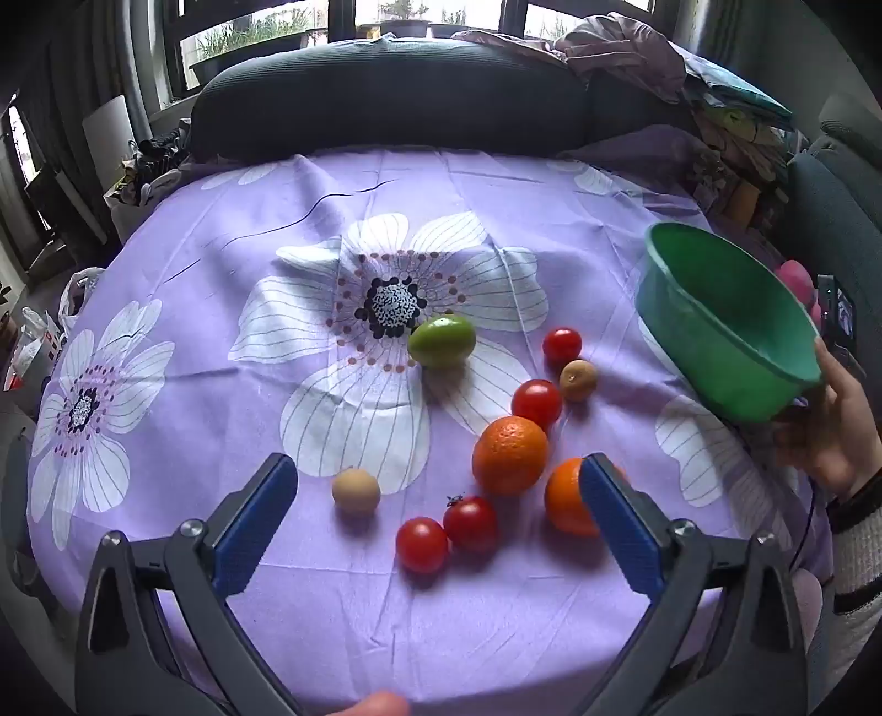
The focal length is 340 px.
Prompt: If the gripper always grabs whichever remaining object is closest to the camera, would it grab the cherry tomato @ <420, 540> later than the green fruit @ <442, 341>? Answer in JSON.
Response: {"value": "no"}

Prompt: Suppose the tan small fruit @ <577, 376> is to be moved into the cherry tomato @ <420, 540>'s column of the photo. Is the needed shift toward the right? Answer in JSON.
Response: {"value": "no"}

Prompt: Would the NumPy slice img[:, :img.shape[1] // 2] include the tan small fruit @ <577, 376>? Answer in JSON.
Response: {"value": "no"}

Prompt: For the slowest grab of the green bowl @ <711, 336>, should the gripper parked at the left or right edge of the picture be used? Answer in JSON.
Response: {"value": "left"}

